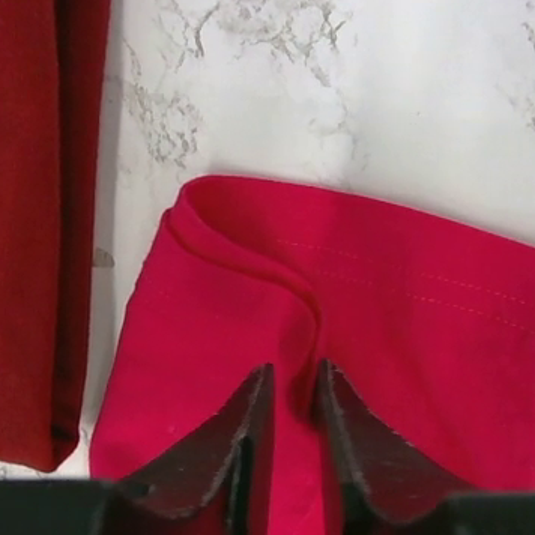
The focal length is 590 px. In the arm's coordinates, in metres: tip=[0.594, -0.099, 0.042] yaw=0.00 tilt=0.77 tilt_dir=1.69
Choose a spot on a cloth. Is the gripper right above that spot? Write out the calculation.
Cloth: at (439, 314)
Where the gripper would land: (298, 370)
Offset right in the picture ≈ 0.037 m
Offset up in the picture ≈ 0.015 m
Picture right, in the arm's axes = (cos(yaw), sin(yaw)) = (cos(0.00), sin(0.00)) = (1.000, 0.000)
Picture up, in the arm's axes = (-sin(yaw), cos(yaw)) = (0.000, 1.000)
Move = offset right × picture right + offset up × picture up = 0.037 × (1.000, 0.000) + 0.015 × (0.000, 1.000) = (0.037, 0.015) m
Target = tip + move = (0.594, -0.099) + (0.037, 0.015) = (0.631, -0.084) m
Length of the move = √(0.037² + 0.015²) = 0.040 m
Lined up (within 0.02 m)? 0.040 ≥ 0.02, so no
